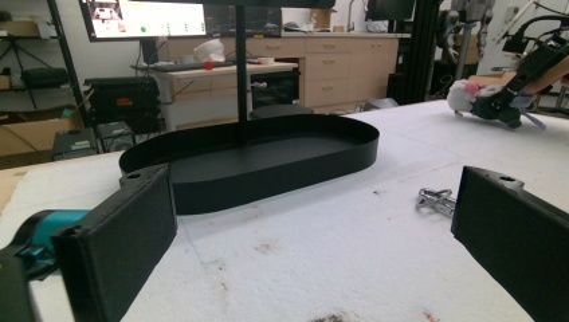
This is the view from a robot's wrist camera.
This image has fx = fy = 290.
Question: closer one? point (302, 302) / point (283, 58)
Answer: point (302, 302)

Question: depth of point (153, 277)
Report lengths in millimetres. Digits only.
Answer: 179

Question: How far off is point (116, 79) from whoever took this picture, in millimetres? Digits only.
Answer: 2405

